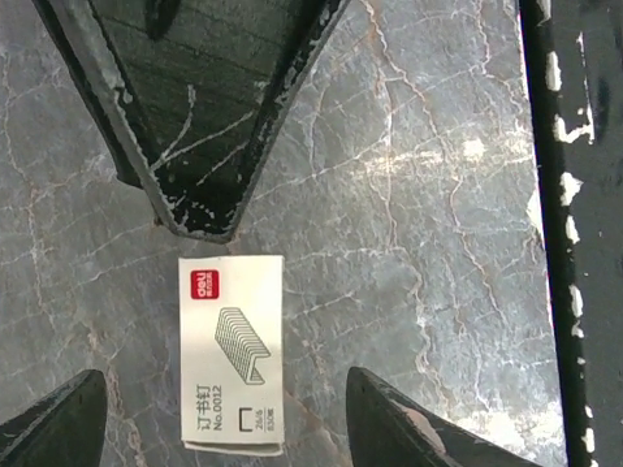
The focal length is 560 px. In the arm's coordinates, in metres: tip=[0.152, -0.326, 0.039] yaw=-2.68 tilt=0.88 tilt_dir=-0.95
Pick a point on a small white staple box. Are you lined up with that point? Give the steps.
Small white staple box: at (232, 285)
Where the gripper would land if lowered straight down: (231, 377)
Gap right in the image ≈ 0.001 m
Gap up in the image ≈ 0.026 m
Image right, in the arm's axes = (cos(yaw), sin(yaw)) = (cos(-2.68), sin(-2.68)) = (-0.895, -0.445)
Image up, in the arm's axes = (-sin(yaw), cos(yaw)) = (0.445, -0.895)
Move = gap right * image right + gap up * image up = 0.001 * (-0.895, -0.445) + 0.026 * (0.445, -0.895) = (0.011, -0.024) m
Goal = tip + move = (0.152, -0.326) + (0.011, -0.024) = (0.163, -0.350) m
Distance to move = sqrt(0.011^2 + (-0.024)^2) = 0.026 m
Lined up (within 0.02 m)? 0.026 >= 0.02, so no
